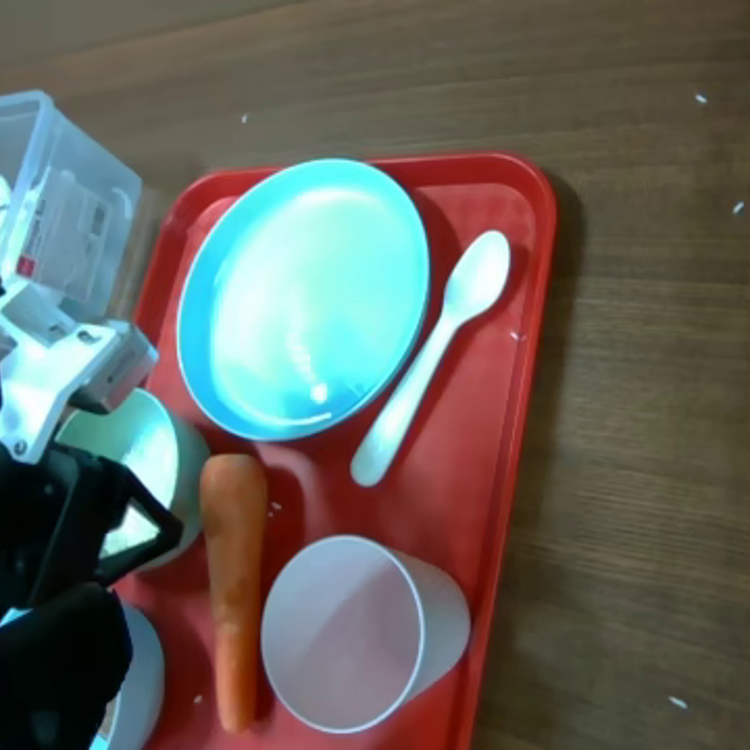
Reading the camera's view from left to right, is the gripper reached before the carrot at (x=232, y=488)?
No
Is there more horizontal room between the carrot at (x=232, y=488) and the left edge of the photo than between it and the right edge?
No
